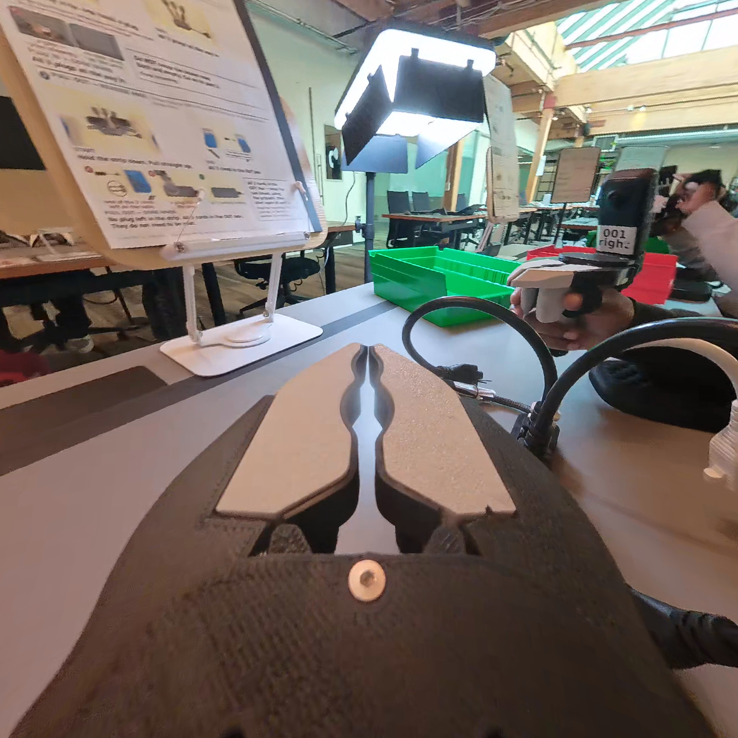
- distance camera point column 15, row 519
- 23.3 centimeters
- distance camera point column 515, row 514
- 6.4 centimeters
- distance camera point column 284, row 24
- 412.9 centimeters
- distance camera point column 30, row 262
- 111.3 centimeters
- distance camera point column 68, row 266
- 116.0 centimeters
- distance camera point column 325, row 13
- 432.9 centimeters
